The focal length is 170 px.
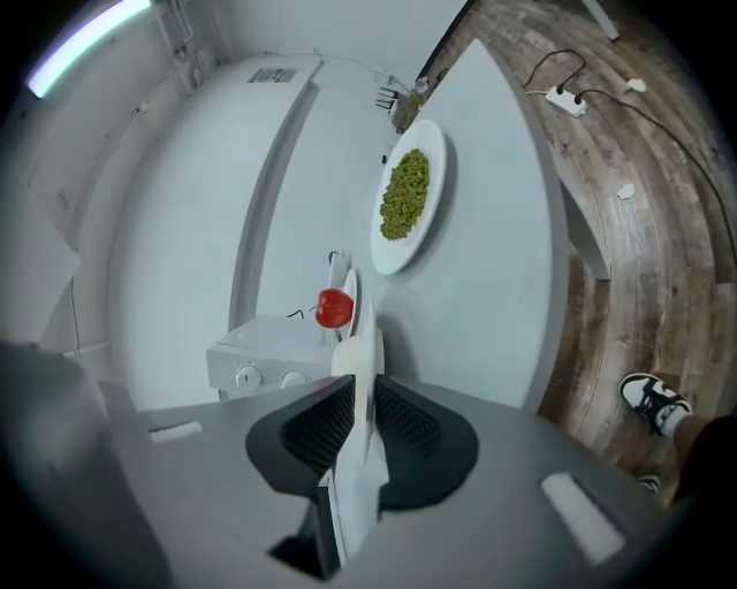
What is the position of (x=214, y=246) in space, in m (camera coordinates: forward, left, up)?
(1.031, 1.129, 0.339)

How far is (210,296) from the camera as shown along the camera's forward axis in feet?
3.38

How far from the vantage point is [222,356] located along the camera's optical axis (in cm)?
22.7

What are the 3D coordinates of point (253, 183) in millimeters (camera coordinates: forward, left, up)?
(1090, 880, 852)

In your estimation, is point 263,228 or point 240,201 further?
point 263,228

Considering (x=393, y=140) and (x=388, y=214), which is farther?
(x=393, y=140)

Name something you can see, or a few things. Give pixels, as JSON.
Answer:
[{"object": "peas", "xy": [403, 193]}, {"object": "plate", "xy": [432, 178]}]

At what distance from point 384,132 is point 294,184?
1180mm

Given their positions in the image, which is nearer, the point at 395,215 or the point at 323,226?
the point at 395,215

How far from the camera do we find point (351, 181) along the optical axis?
143.9cm

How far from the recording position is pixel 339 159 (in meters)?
1.40

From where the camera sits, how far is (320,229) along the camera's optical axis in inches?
54.24

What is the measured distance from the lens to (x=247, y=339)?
0.970 ft

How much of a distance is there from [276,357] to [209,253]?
4.383 ft

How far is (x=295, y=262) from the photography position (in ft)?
4.37

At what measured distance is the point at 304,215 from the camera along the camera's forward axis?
1.34 m

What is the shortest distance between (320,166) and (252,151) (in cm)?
61.6

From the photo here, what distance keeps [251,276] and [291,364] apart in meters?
1.29
